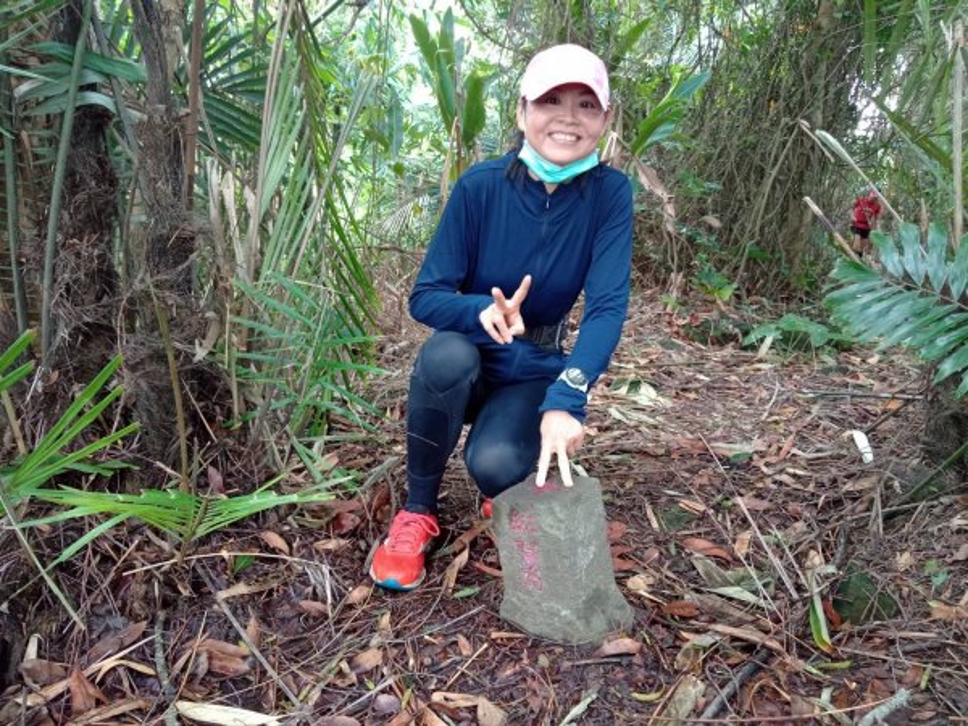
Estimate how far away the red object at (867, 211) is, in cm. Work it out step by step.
Edges: (867, 193), (867, 229)
Actual size across the view ≈ 17.9 cm
Apparent size = 229 - 193 = 36 px
Focal length ≈ 700 px
Distance = focal length * actual size / apparent size = 700 * 17.9 / 36 = 348.1 cm
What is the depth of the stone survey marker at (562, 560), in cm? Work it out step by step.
Edges: (576, 475), (575, 646)
Actual size across the view ≈ 31.0 cm
Apparent size = sqrt((576 - 575)^2 + (646 - 475)^2) = 171 px
Distance = focal length * actual size / apparent size = 700 * 31.0 / 171 = 126.9 cm
